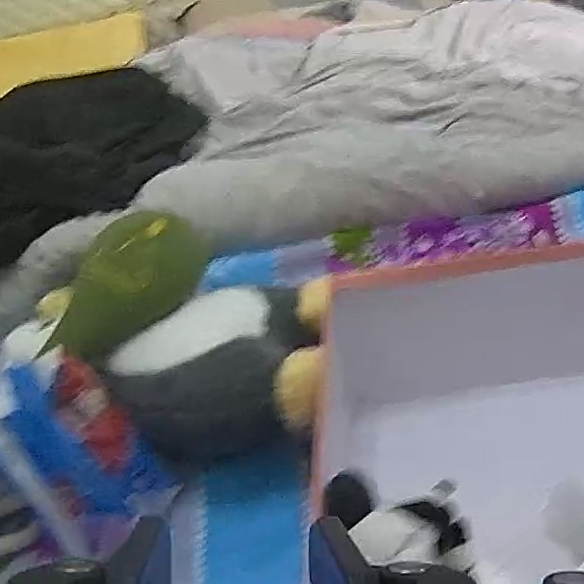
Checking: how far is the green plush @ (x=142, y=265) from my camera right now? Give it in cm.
57.2 centimetres.
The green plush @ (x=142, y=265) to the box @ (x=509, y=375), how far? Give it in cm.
30.1 centimetres.
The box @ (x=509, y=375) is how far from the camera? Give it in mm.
576 millimetres.
